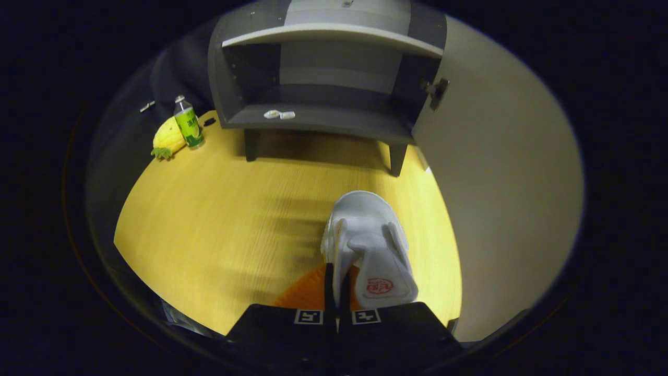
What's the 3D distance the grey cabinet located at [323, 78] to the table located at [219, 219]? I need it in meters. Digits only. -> 0.50
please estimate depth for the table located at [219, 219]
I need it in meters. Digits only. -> 0.27
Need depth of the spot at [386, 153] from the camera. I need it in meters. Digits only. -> 0.41
